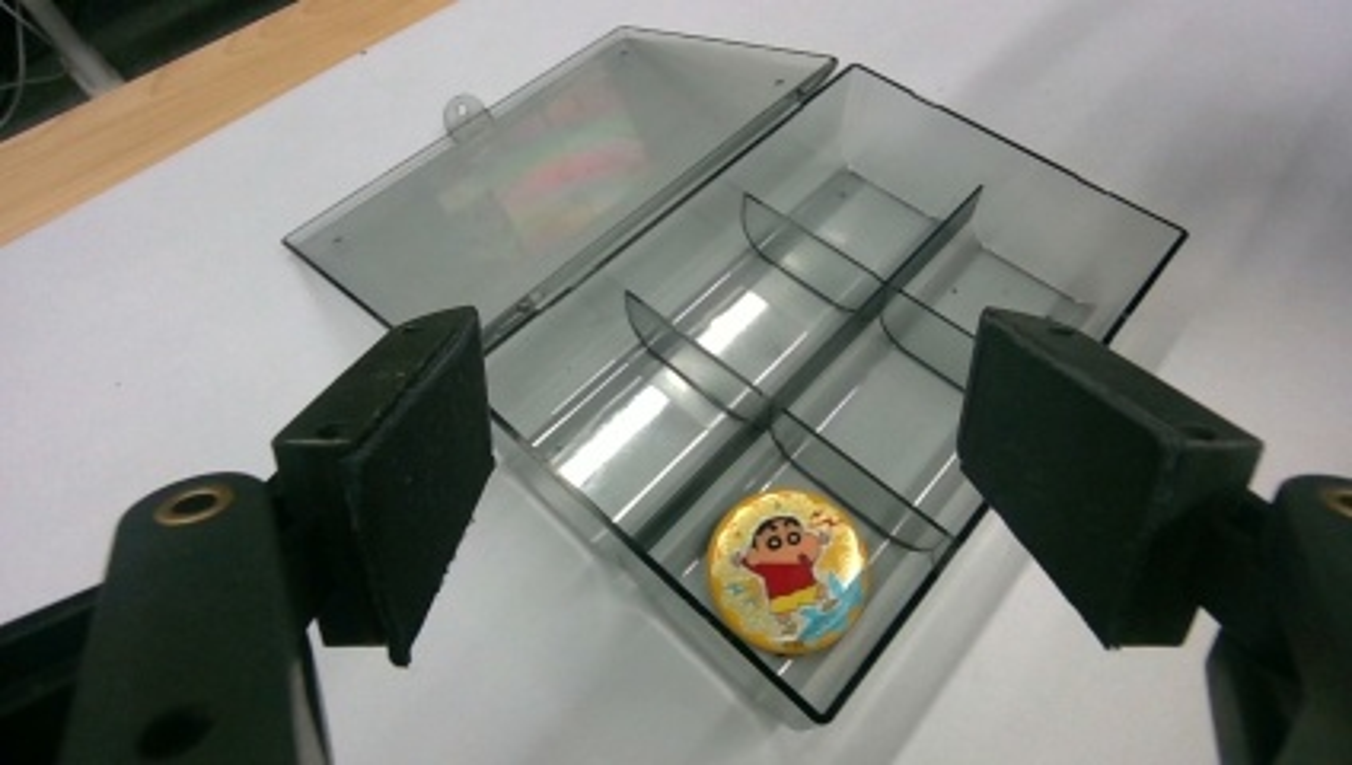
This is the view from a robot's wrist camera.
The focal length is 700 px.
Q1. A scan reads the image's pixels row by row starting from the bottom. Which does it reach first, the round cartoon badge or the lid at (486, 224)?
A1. the round cartoon badge

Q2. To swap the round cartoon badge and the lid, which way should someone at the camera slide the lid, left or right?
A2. right

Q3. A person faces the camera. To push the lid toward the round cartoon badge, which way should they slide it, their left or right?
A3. left

